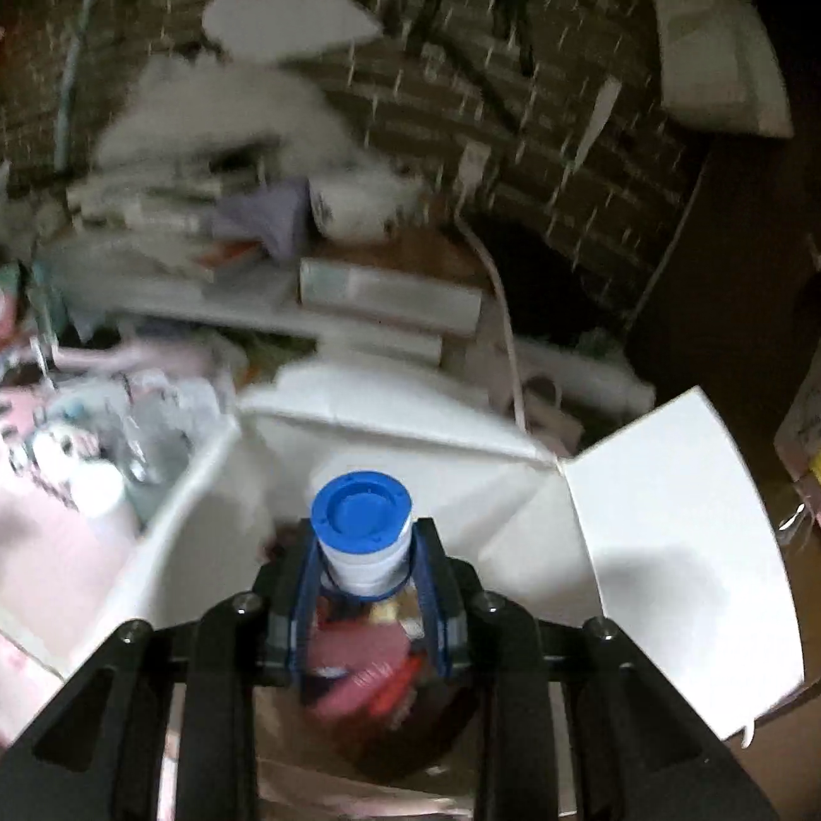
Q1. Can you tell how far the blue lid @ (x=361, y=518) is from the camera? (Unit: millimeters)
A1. 116 mm

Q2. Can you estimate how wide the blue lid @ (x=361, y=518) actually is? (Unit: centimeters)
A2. 2.9 cm

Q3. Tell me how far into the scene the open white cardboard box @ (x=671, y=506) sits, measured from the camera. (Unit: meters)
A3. 0.106 m

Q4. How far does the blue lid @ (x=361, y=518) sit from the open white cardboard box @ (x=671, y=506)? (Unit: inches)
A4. 4.4 in

